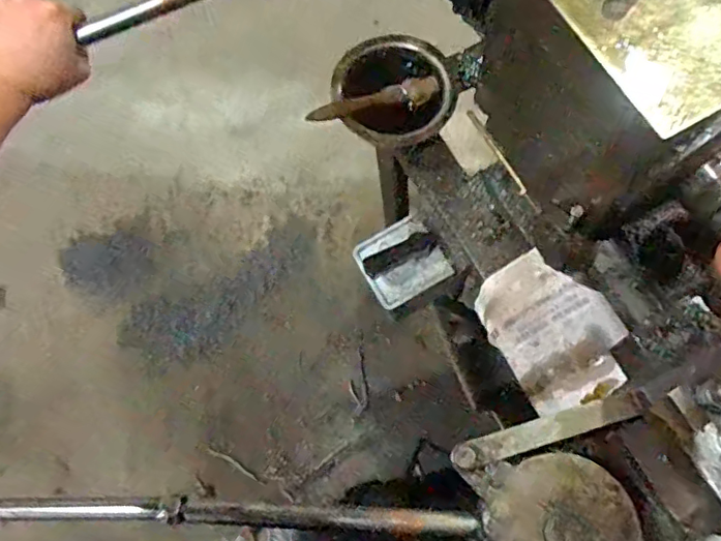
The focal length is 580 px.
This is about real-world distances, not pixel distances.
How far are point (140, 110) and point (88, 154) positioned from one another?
130 millimetres

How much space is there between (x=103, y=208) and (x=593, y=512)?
3.810 ft

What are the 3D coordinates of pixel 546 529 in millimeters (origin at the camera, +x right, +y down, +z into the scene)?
(126, 174, 387)

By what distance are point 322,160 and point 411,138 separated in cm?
80.6

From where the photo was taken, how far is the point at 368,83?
637 millimetres

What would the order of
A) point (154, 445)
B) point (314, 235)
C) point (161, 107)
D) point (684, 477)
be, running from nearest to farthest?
point (684, 477) < point (161, 107) < point (154, 445) < point (314, 235)

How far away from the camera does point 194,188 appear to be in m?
1.388

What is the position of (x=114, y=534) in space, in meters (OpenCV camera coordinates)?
(-0.439, 0.473, 1.088)

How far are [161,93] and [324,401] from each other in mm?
727

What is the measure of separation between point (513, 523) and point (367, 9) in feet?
4.284

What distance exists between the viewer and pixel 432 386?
1300 mm

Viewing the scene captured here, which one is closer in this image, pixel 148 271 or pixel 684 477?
pixel 684 477

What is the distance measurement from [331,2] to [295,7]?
0.114m

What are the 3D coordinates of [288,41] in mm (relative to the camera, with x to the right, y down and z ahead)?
(-162, -519, 1330)

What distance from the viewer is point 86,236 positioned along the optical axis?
128.0cm

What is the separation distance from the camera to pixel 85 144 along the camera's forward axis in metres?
1.150

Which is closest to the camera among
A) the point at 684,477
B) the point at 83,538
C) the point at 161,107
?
the point at 684,477

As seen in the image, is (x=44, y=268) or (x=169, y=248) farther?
(x=169, y=248)

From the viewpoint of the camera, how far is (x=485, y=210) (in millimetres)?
644

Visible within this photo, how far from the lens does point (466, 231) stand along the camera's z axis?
65.8 centimetres

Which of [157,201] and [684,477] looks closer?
[684,477]

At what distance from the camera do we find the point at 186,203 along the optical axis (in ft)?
4.562

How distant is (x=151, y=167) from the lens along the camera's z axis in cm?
128.8
